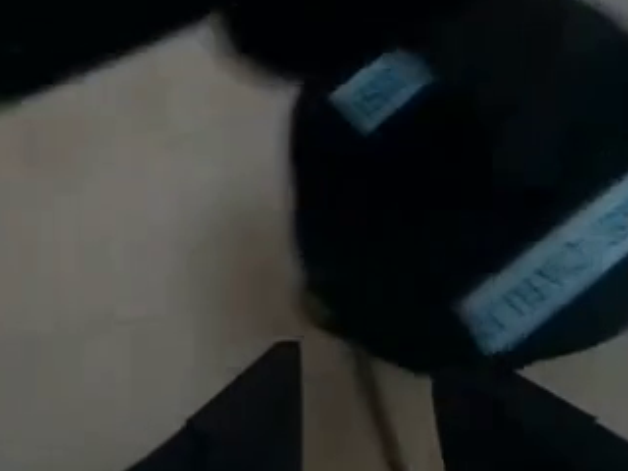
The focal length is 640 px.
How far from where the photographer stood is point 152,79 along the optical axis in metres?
0.144

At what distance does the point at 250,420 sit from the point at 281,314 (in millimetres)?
58

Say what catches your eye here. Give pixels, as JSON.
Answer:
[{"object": "thin black wire", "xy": [387, 456]}]

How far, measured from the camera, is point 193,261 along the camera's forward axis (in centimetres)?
13.2

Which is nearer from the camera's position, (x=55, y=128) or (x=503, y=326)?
(x=503, y=326)

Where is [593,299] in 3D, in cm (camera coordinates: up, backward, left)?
(-1.0, -9.6, -4.2)

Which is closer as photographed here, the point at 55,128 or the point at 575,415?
the point at 575,415

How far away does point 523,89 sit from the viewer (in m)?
0.105

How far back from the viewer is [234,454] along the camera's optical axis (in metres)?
0.064

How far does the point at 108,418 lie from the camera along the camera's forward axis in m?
0.123

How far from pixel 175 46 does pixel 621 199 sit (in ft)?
0.328

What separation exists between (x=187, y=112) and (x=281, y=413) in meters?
0.086

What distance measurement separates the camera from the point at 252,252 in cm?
13.3

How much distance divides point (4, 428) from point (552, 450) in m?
0.103

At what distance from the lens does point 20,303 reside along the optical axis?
13.0 centimetres

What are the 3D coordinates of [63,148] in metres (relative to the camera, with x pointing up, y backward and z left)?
(0.019, -0.139, 0.055)

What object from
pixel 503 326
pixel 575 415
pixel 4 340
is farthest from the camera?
pixel 4 340

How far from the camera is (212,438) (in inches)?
2.67
